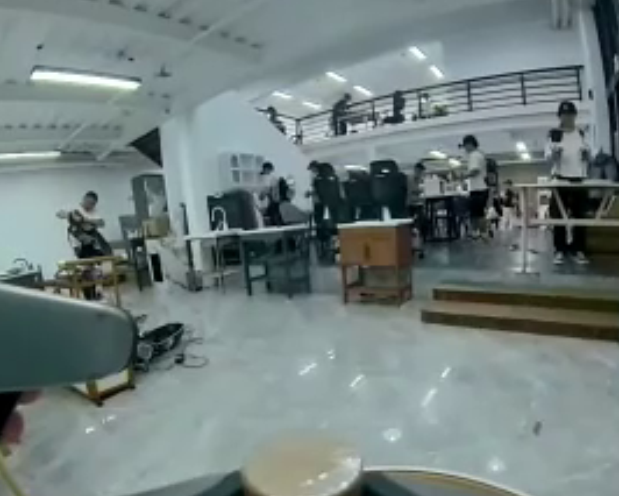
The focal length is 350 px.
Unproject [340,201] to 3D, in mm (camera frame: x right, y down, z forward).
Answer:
(356, -533, 4017)

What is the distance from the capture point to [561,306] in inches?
85.24

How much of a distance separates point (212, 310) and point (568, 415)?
9.966 feet

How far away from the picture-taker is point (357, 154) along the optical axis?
211.86 inches

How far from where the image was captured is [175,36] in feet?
9.476

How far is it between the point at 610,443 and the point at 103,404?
231.8cm

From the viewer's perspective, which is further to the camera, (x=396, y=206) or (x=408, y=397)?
(x=396, y=206)

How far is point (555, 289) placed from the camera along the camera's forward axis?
88.84 inches

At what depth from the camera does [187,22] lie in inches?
115.71

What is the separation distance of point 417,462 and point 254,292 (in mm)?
3173

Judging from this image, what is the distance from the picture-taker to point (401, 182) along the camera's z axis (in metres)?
3.600

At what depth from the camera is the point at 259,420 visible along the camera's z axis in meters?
1.416

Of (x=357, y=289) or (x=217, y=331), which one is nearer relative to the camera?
(x=217, y=331)

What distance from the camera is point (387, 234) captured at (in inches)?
113.65

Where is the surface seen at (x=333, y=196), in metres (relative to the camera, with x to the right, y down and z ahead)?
(0.275, -0.582, 3.995)

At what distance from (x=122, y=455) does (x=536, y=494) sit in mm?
1512

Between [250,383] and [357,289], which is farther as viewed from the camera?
[357,289]

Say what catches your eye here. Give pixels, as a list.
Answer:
- tan cap (303,487)
